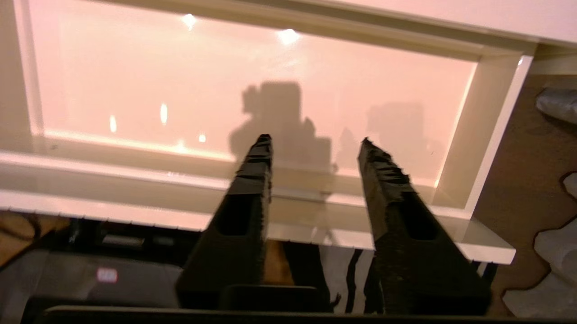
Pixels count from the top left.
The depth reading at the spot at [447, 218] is 322 millimetres.
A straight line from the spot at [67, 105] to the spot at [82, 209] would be 148 millimetres long.
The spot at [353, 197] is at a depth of 318 millimetres.
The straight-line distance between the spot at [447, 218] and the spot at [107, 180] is 366 millimetres.
